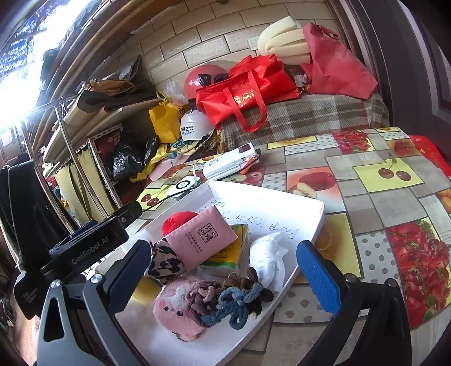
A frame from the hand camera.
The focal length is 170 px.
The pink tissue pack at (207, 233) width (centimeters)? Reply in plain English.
A gripper closing on the pink tissue pack at (207, 233) needs an opening of about 5.0 cm.
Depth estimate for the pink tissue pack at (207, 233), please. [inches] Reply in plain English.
Seen from the camera, the pink tissue pack at (207, 233) lies at a depth of 7.8 in.
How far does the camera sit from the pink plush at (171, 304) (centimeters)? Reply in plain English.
From where the picture was taken, the pink plush at (171, 304) is about 14.6 cm away.
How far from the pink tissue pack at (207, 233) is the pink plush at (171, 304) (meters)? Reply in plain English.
The pink plush at (171, 304) and the pink tissue pack at (207, 233) are 0.093 m apart.
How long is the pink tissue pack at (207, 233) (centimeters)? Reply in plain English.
End to end, the pink tissue pack at (207, 233) spans about 7.0 cm.
